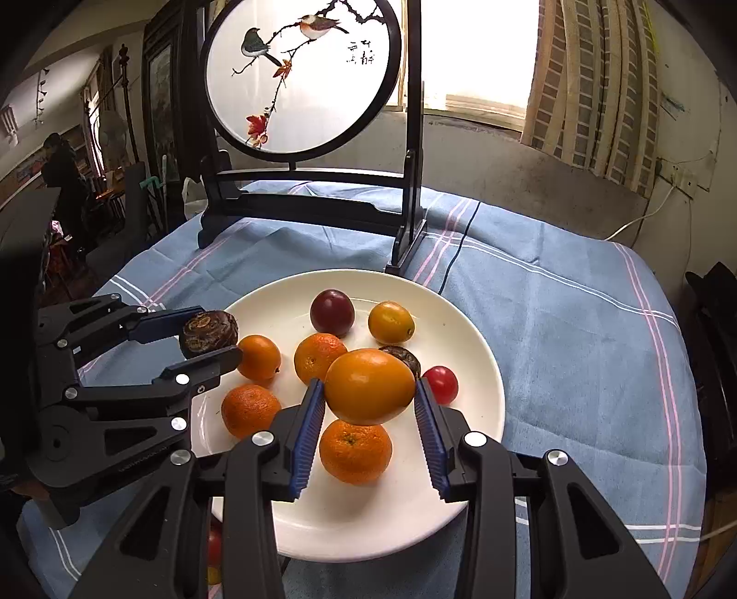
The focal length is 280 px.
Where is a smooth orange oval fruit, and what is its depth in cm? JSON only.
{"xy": [369, 385], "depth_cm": 10.9}
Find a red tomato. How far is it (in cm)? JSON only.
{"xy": [443, 383], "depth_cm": 19.9}
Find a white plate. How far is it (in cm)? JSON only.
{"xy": [336, 520], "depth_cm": 14.6}
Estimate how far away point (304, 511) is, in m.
0.151
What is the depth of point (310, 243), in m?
0.401
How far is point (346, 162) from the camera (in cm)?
103.6
